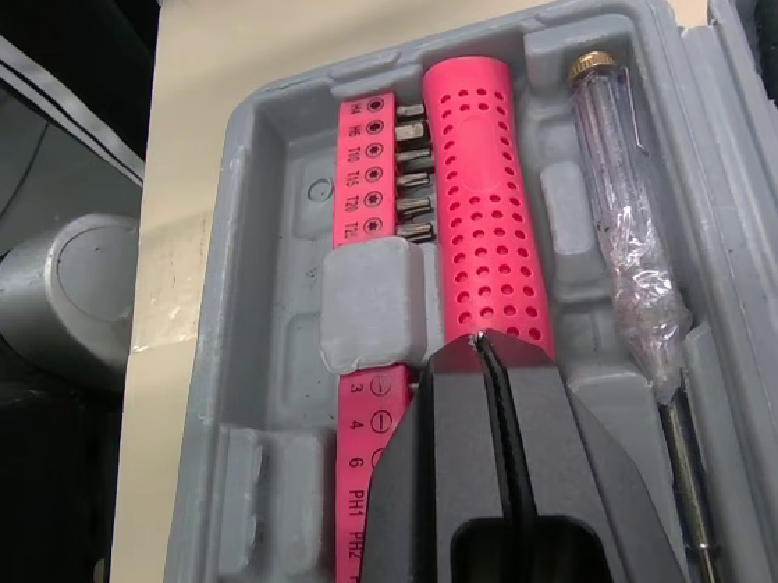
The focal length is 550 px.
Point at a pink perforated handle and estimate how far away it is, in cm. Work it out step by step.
Pixel: (486, 216)
Opposite edges: (437, 216), (527, 203)
Apparent span = sqrt((527 - 437)^2 + (216 - 203)^2) = 91 px
True span ≈ 2.0 cm
Distance = focal length * true span / apparent span = 550 * 2.0 / 91 = 12.1 cm
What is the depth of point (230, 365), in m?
0.130
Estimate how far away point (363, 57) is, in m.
0.154
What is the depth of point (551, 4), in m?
0.138
